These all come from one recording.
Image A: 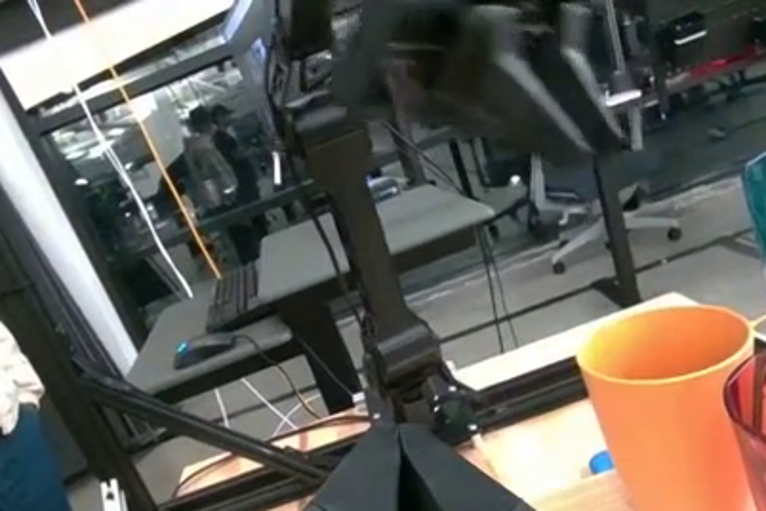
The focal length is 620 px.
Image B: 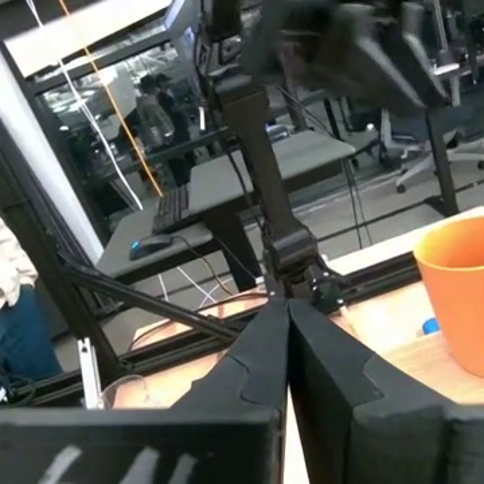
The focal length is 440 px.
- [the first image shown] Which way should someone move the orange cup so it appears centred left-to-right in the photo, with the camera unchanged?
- Left
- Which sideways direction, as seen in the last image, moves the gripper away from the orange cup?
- Left
